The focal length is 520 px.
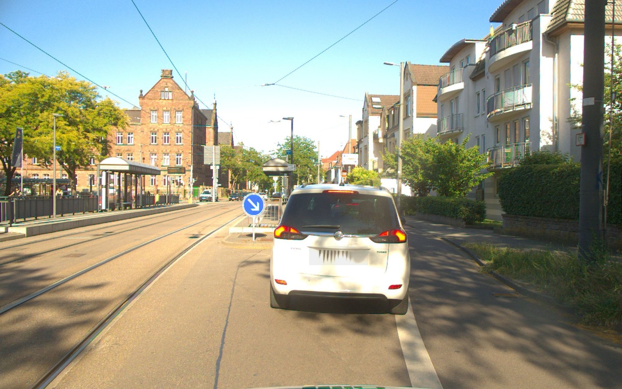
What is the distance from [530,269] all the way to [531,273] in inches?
7.2

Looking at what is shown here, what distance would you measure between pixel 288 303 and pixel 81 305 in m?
2.97

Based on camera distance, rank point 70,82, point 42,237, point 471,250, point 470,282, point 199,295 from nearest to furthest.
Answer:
point 199,295 → point 470,282 → point 471,250 → point 42,237 → point 70,82

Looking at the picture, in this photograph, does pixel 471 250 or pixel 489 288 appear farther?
pixel 471 250

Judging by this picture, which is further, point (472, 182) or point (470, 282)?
point (472, 182)

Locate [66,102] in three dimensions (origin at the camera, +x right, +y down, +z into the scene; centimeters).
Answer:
(-2742, -927, 5753)

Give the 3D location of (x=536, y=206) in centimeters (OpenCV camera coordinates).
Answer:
(709, 46, 1682)

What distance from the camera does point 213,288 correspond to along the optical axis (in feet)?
27.2

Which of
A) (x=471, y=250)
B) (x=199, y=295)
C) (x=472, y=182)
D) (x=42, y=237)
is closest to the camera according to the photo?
(x=199, y=295)

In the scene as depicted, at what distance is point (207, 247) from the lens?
47.6 ft

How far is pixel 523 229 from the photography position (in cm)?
1781

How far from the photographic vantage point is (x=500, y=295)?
8465 mm

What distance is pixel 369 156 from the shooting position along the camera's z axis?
220 feet

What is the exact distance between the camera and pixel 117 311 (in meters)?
6.84

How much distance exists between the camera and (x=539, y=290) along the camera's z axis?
27.7 feet

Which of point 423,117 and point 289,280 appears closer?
point 289,280

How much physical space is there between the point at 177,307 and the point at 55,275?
3892 millimetres

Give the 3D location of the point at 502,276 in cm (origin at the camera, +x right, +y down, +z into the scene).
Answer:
(361, 156, 1010)

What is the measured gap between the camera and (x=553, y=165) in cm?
1599

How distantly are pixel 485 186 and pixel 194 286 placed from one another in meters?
26.2

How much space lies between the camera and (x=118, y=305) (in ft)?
23.4

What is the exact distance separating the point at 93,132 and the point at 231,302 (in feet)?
178

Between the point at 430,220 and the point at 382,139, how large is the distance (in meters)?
36.5
